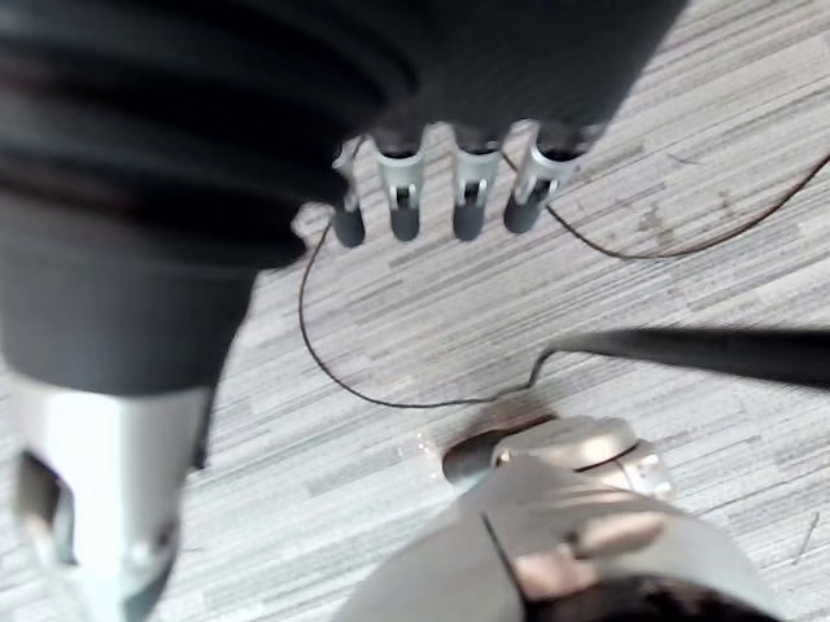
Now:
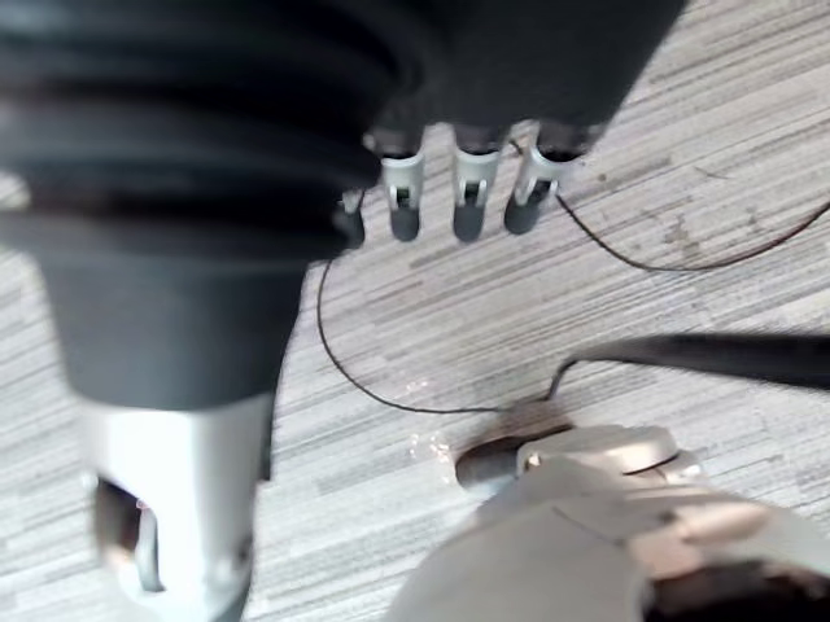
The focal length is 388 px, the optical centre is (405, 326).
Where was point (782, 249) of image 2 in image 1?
[755, 232]
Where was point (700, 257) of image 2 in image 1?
[675, 243]
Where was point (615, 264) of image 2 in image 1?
[591, 255]
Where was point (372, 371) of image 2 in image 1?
[357, 371]
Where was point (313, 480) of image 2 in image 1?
[302, 482]
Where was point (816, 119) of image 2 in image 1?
[786, 100]
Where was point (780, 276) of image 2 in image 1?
[753, 259]
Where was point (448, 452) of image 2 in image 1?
[434, 449]
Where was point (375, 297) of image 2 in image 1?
[356, 297]
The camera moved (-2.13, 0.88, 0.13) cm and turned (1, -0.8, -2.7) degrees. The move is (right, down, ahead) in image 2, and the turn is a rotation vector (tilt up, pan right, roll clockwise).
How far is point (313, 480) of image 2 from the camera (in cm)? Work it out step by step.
In image 1: (302, 482)
Lens distortion: small
With the camera's turn undone = (302, 482) rotated by (-1, 0.8, 2.7) degrees = (300, 484)
Disparity in x = 300 - 313 = -13 px
Pixels from centre = 300 - 405 = -105 px
Depth = (focal length * move right - pixels from centre * move ahead) / disparity = (388 * (-2.13) - (-105) * 0.13) / (-13) = (-826.44 - (-13.65)) / (-13) = -812.79 / (-13) = 62.5 cm
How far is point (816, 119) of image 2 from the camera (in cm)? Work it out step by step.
In image 1: (786, 100)
Lens distortion: too large to triangulate
Depth ~ 54.0 cm
